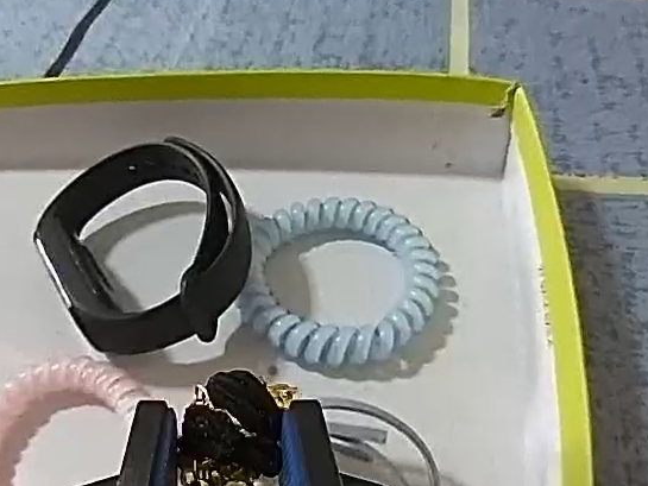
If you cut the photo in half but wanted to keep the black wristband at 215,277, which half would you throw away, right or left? right
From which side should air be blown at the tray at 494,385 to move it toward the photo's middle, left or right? right
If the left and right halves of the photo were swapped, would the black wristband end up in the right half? yes
